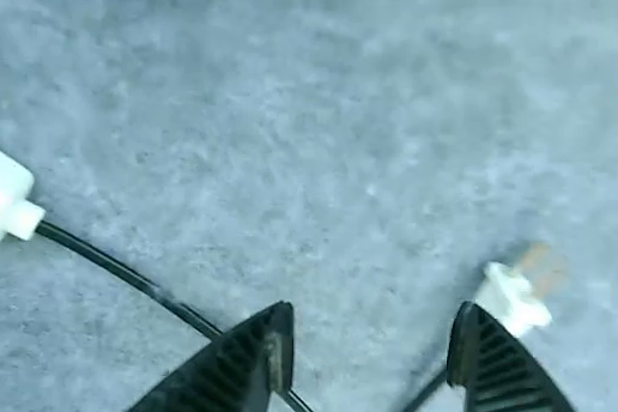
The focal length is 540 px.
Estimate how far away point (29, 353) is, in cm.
20.3
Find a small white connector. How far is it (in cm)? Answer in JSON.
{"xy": [507, 294], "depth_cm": 17.8}
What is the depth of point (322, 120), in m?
0.154
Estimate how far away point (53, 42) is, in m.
0.145
